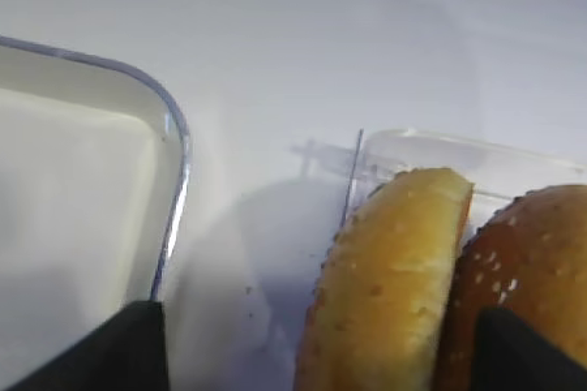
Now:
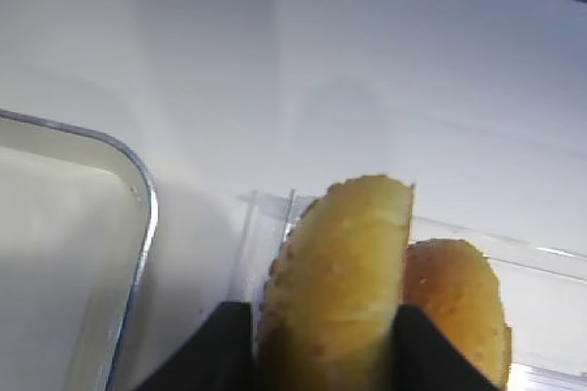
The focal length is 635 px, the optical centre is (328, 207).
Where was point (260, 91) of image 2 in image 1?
[318, 20]
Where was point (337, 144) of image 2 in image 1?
[413, 83]
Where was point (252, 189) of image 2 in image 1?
[308, 140]
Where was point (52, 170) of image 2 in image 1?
[71, 116]
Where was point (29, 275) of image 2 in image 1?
[43, 242]
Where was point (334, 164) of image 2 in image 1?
[410, 109]
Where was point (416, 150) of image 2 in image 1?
[515, 90]
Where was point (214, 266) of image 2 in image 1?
[262, 233]
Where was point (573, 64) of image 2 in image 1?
out of view
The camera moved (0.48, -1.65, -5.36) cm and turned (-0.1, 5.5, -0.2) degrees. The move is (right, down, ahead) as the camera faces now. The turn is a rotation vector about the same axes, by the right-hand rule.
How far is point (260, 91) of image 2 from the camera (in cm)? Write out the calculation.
In image 1: (318, 20)
Lens distortion: small
With the camera's turn undone = (318, 20) rotated by (0.1, -5.5, 0.2) degrees = (257, 18)
Disparity in y = 18 - 91 = -73 px
Pixels from centre = 18 - 207 = -189 px
Depth = (focal length × move down - pixels from centre × move ahead) / disparity = (635 × (-1.65) - (-189) × (-5.36)) / (-73) = (-1047.75 - 1013.04) / (-73) = -2060.79 / (-73) = 28.2 cm
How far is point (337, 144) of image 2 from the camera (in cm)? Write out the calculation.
In image 1: (413, 83)
Lens distortion: small
With the camera's turn undone = (413, 83) rotated by (0.1, -5.5, 0.2) degrees = (352, 83)
Disparity in y = 83 - 144 = -61 px
Pixels from centre = 83 - 207 = -124 px
Depth = (focal length × move down - pixels from centre × move ahead) / disparity = (635 × (-1.65) - (-124) × (-5.36)) / (-61) = (-1047.75 - 664.64) / (-61) = -1712.39 / (-61) = 28.1 cm
